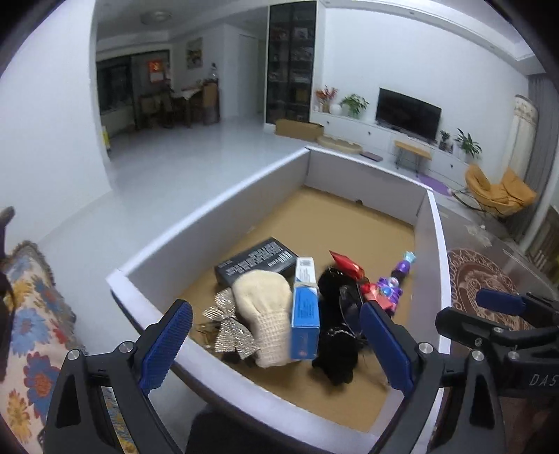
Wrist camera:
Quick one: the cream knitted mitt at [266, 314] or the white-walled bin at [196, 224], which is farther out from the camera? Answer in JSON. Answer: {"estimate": "white-walled bin"}
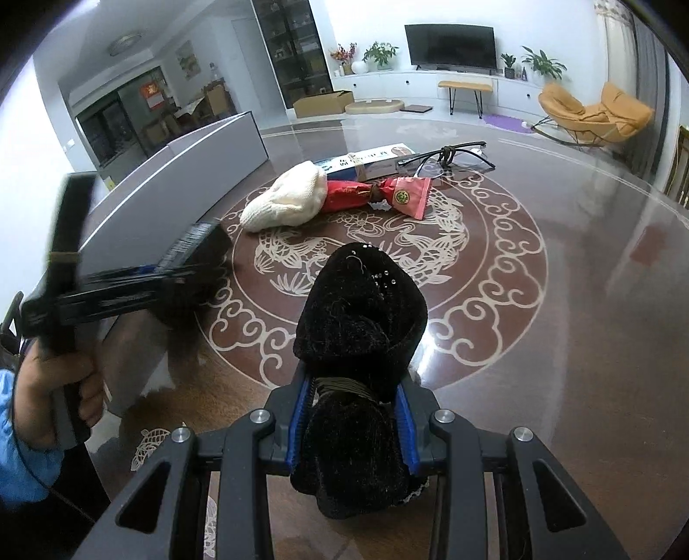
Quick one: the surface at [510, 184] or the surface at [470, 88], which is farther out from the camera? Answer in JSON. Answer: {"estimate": "surface at [470, 88]"}
